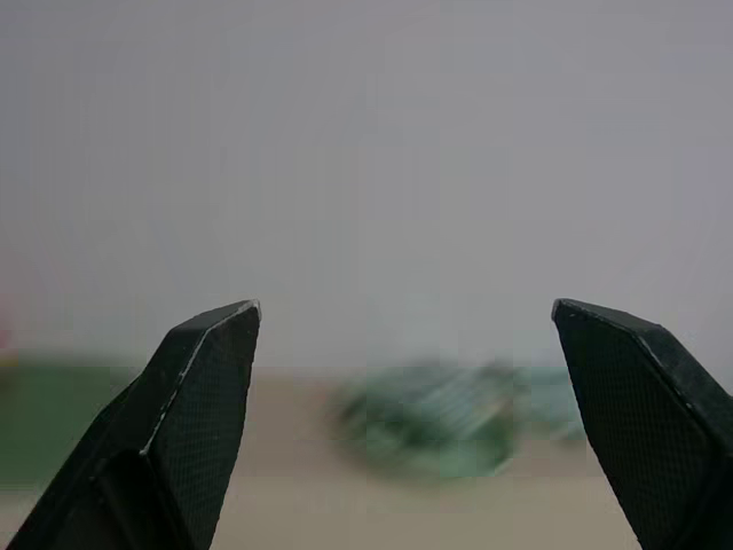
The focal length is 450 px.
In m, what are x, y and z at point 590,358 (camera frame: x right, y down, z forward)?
(0.043, 0.016, 0.086)

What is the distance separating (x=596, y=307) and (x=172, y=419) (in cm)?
7.9

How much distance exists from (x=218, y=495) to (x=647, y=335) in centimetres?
7.6

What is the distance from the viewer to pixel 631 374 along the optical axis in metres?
0.073

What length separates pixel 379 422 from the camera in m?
0.464

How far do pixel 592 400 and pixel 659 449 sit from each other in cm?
1.9

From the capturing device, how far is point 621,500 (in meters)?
0.077

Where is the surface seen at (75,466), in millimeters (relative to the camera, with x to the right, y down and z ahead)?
(-36, 24, 55)

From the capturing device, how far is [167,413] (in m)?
0.060

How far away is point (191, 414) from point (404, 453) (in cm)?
43.0

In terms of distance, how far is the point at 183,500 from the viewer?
0.063m

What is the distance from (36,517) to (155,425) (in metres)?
0.015

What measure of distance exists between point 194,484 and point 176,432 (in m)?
0.010

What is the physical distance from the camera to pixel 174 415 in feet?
0.203

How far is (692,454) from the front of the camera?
0.197 feet

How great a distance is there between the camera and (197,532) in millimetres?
66

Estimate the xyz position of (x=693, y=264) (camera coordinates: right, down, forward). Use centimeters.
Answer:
(56.7, -2.1, 77.5)

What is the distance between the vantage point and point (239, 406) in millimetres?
89
